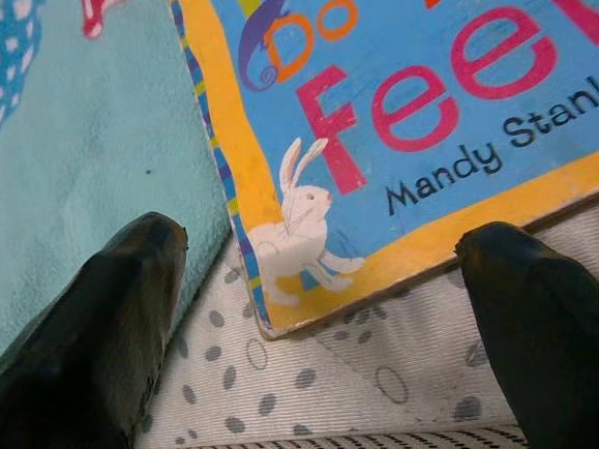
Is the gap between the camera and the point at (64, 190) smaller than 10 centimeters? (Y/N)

N.

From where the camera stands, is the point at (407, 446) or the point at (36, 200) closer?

The point at (407, 446).

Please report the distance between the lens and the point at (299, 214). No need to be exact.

13 centimeters.

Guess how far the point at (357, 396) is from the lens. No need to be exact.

12 centimeters.

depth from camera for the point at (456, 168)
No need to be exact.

11 centimeters.

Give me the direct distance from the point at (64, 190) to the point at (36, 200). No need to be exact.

3 centimeters.

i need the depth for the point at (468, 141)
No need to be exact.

11 centimeters.

